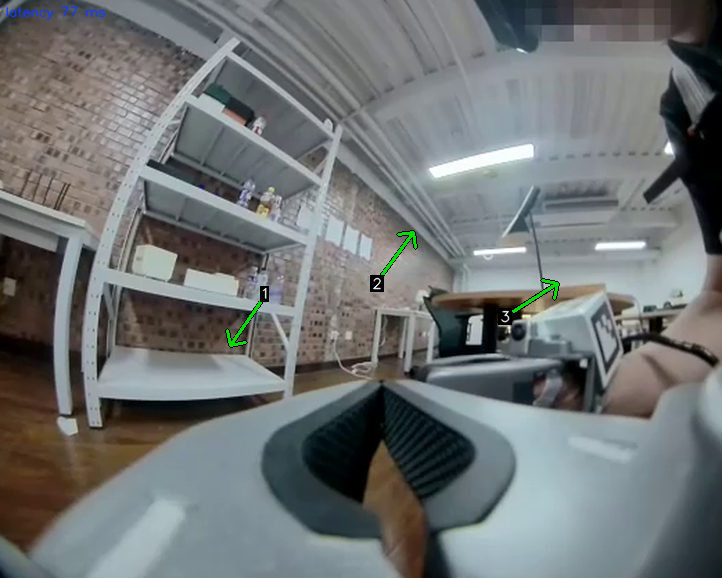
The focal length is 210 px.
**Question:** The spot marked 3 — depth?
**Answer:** 10.8 feet

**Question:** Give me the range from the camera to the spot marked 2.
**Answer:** 11.0 feet

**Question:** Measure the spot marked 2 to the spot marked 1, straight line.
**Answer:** 10.0 feet

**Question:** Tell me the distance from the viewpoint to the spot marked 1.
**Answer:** 4.3 feet

